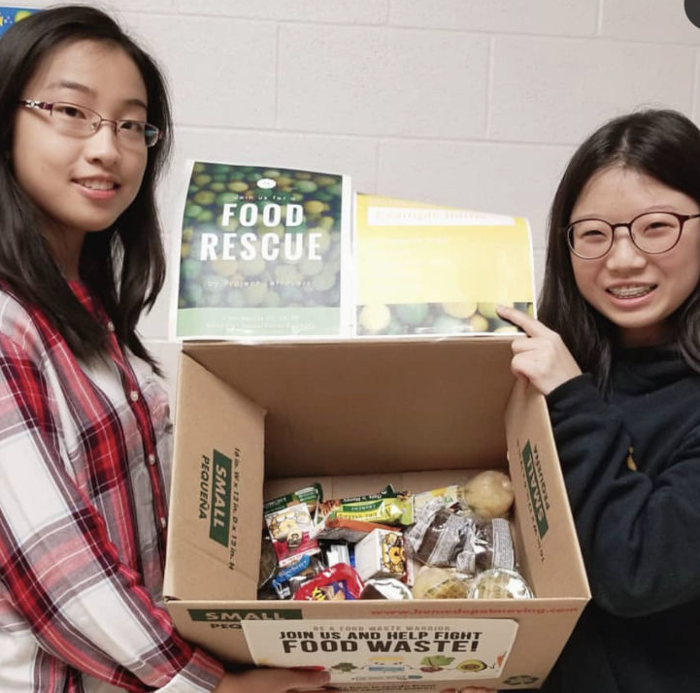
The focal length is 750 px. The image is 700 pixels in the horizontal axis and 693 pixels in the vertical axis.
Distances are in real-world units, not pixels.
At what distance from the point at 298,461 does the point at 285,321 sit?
1.09 ft

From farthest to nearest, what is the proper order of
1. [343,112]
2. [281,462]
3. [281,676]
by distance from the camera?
[343,112] → [281,462] → [281,676]

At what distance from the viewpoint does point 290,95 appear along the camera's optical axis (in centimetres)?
145

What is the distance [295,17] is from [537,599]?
119cm

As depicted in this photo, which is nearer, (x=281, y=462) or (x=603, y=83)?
(x=281, y=462)

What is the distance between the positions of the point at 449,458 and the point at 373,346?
1.11 ft

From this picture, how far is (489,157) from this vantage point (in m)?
1.48

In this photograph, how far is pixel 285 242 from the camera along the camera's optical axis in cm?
87

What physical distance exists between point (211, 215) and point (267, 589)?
48 centimetres

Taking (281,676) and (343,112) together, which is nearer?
(281,676)

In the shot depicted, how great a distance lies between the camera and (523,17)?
1.46m

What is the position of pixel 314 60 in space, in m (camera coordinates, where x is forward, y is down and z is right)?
(1.44, -0.54, -0.07)

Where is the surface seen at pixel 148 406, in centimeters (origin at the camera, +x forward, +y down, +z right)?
(93, 7, -25)

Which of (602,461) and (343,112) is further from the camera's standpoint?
(343,112)

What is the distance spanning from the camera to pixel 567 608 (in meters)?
0.64

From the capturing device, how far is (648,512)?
73 centimetres

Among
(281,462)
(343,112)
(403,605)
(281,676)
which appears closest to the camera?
(403,605)

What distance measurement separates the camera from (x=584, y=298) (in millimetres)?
933

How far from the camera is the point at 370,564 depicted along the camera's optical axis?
0.96 metres

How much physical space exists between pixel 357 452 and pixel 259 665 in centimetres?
38

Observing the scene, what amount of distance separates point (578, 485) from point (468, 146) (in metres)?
0.90

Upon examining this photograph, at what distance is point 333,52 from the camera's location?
4.73 ft

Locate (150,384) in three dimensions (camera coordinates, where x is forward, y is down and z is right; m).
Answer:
(0.99, 0.05, -0.26)
